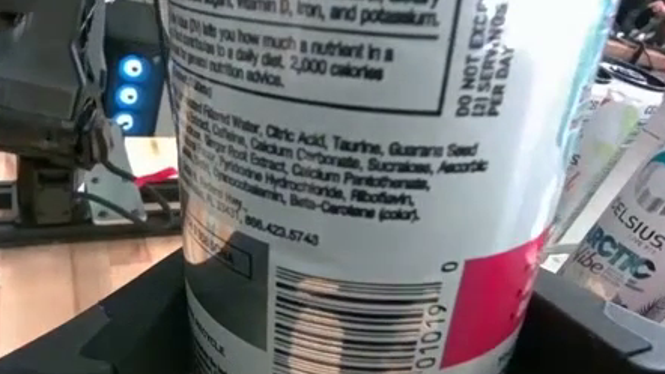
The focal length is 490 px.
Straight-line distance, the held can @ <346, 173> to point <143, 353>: 39 mm.
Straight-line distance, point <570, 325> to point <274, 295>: 42 mm.
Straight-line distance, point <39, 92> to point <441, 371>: 375 mm.
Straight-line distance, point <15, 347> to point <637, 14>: 3792 mm.
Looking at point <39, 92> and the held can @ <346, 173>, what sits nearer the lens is the held can @ <346, 173>.
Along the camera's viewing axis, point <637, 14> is 3209 mm out.
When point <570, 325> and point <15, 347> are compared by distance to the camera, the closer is point <570, 325>.
